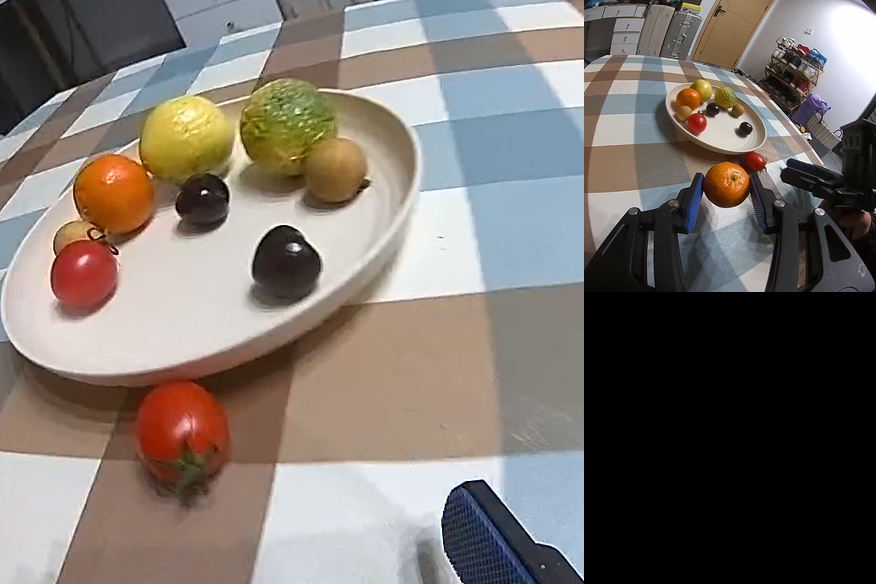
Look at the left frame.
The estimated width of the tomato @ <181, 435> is 3 centimetres.
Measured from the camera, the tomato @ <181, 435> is 15 centimetres away.
